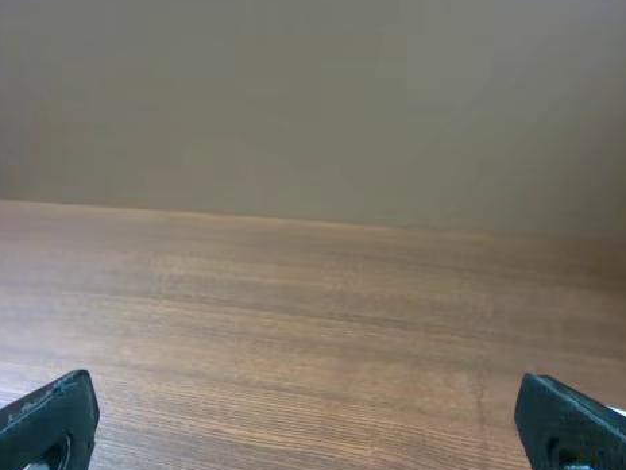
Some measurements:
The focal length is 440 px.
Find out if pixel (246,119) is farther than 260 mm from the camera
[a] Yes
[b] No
[a] Yes
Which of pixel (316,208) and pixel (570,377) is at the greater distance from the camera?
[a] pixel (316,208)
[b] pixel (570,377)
[a] pixel (316,208)
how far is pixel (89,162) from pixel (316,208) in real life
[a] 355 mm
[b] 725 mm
[a] 355 mm
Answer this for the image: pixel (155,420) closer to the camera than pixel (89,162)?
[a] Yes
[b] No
[a] Yes
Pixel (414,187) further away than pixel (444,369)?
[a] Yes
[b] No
[a] Yes
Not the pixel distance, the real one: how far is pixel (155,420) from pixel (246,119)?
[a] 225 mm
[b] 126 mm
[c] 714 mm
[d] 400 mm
[d] 400 mm
